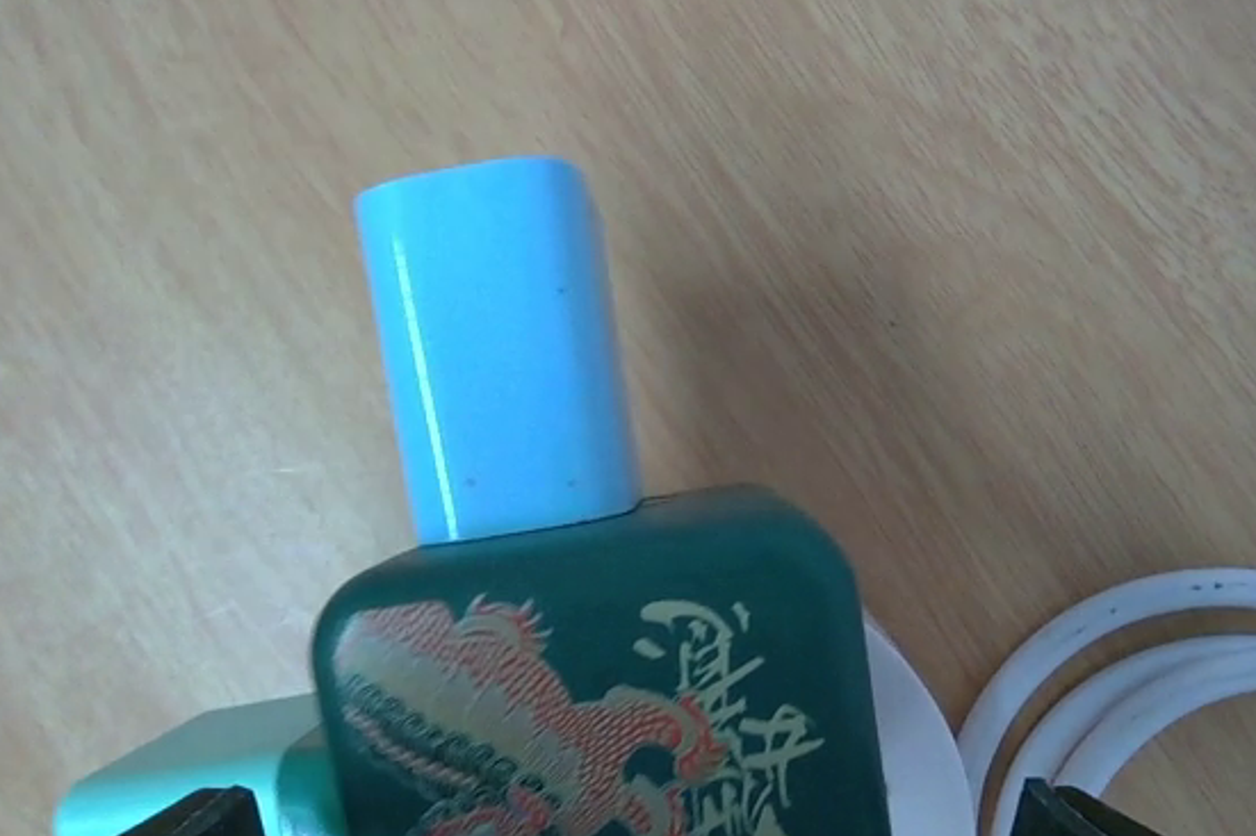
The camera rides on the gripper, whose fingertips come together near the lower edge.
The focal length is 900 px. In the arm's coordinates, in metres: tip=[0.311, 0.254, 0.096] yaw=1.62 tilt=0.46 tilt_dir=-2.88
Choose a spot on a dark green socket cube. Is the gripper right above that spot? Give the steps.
Dark green socket cube: at (602, 739)
Spot straight below the gripper: (635, 834)
Gap right in the image ≈ -0.002 m
Gap up in the image ≈ 0.013 m
Image right, in the arm's axes = (cos(yaw), sin(yaw)) = (cos(1.62), sin(1.62)) = (-0.049, 0.999)
Image up, in the arm's axes = (-sin(yaw), cos(yaw)) = (-0.999, -0.049)
Move = gap right × image right + gap up × image up = -0.002 × (-0.049, 0.999) + 0.013 × (-0.999, -0.049) = (-0.013, -0.003) m
New position = tip + move = (0.311, 0.254) + (-0.013, -0.003) = (0.298, 0.251) m
Distance to move = √((-0.013)² + (-0.003)²) = 0.013 m
Lined up (within 0.02 m)? 0.013 < 0.02, so yes
